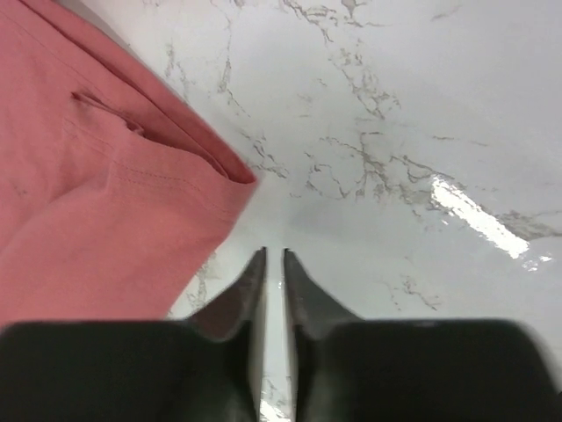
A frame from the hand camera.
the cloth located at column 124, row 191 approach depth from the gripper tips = 39mm
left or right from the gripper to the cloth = left
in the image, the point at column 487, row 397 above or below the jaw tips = below
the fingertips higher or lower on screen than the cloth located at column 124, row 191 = lower
